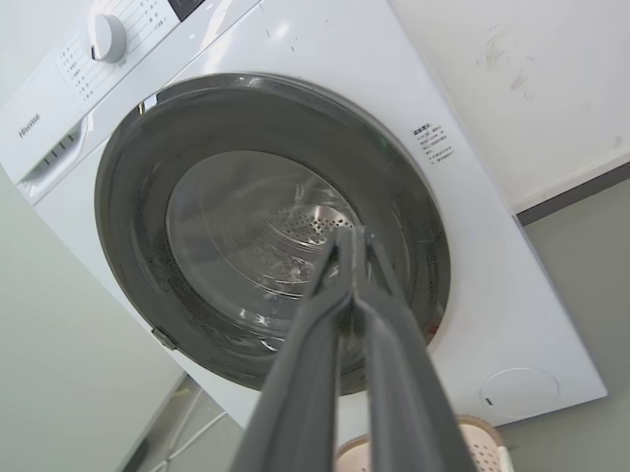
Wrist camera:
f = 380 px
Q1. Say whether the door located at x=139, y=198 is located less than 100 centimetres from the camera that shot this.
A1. yes

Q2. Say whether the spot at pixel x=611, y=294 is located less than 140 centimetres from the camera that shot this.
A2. yes

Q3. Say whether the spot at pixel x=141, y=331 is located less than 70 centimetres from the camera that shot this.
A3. no

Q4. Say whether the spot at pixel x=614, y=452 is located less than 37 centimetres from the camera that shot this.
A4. no

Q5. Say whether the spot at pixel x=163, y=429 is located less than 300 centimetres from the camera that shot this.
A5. yes

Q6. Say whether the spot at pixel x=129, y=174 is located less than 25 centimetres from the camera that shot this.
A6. no

